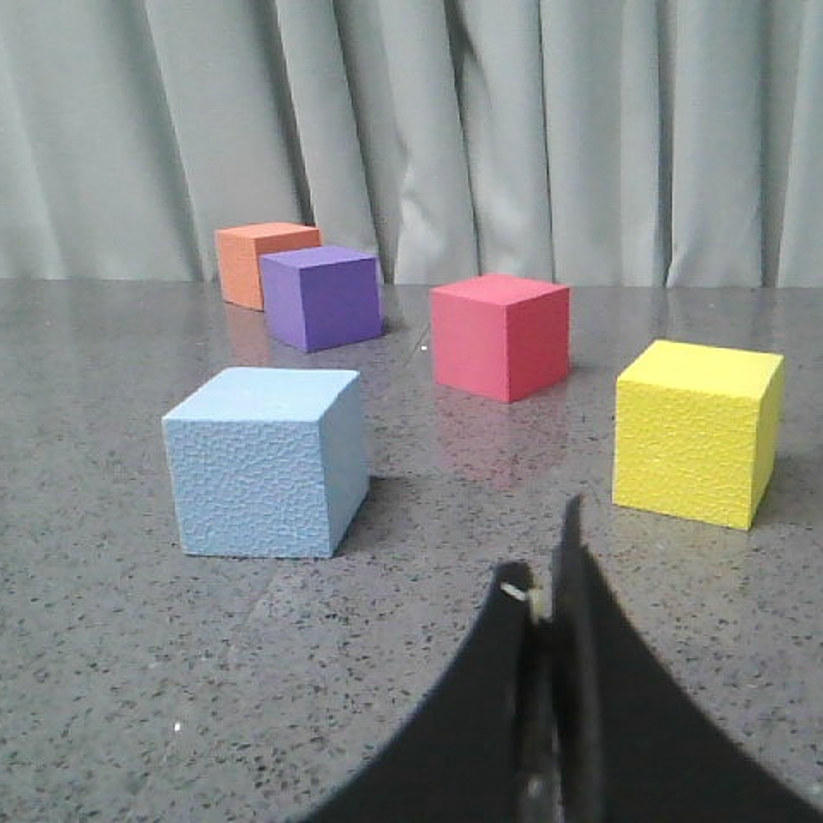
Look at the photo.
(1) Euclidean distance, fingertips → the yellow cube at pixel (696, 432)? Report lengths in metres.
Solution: 0.240 m from the fingertips.
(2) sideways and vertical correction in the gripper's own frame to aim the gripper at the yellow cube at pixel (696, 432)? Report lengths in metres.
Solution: It's 0.063 m to the right and 0.067 m down.
